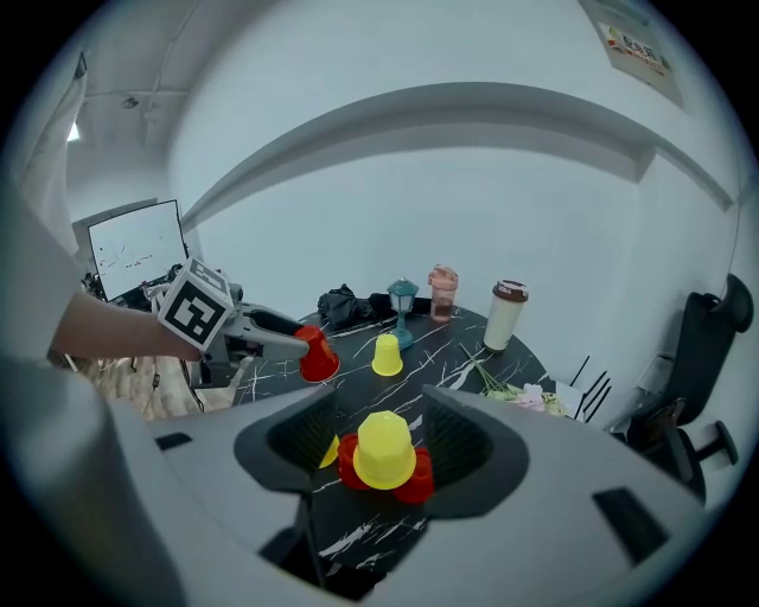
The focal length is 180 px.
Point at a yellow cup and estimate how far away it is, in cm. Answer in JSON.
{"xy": [386, 363], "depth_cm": 39.0}
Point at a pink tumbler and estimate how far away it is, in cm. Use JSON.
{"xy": [444, 281], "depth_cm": 53.9}
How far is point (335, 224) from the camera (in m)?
0.82
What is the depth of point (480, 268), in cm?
62.8
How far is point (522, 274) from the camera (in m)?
0.56
